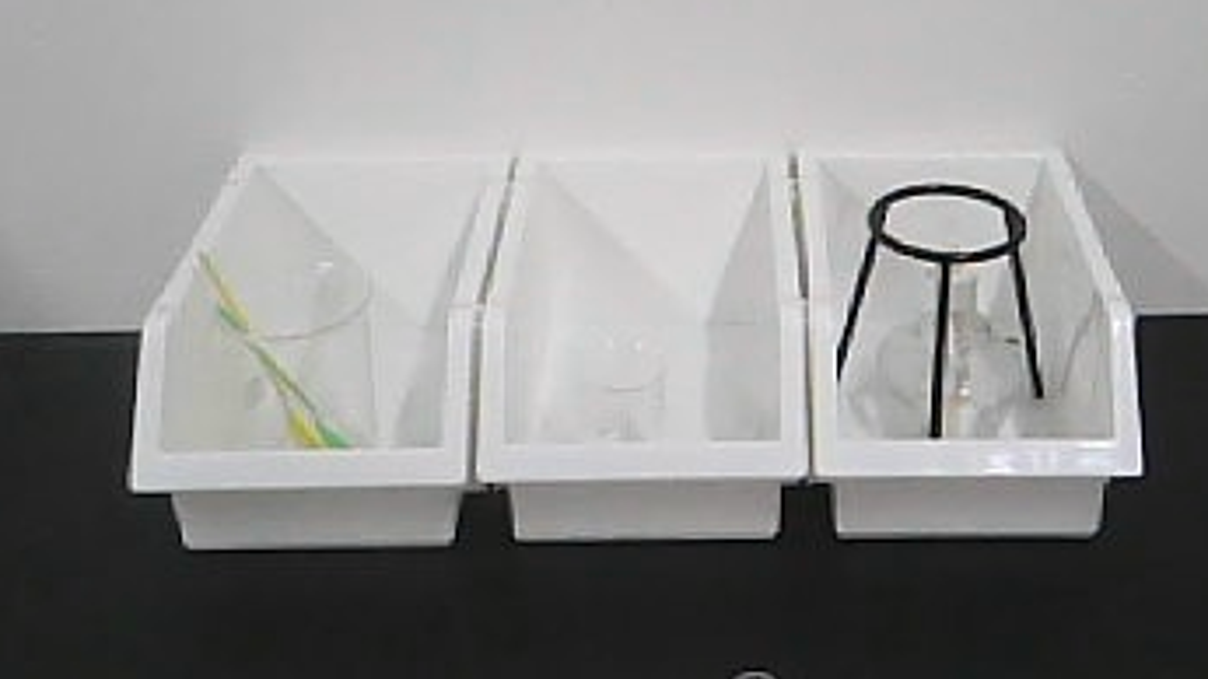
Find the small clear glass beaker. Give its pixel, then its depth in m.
(611, 414), 0.928 m
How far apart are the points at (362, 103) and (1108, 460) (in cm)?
45.5
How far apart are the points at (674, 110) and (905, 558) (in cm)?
29.3
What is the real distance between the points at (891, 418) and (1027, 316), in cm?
11.2
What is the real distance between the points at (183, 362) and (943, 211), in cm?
42.3
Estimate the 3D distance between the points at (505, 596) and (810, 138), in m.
0.32
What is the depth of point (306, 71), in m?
0.96
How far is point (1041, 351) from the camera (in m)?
0.96
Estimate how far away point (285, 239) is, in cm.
98.8
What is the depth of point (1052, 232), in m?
0.97
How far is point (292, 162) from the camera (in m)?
0.97
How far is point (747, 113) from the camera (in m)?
0.98
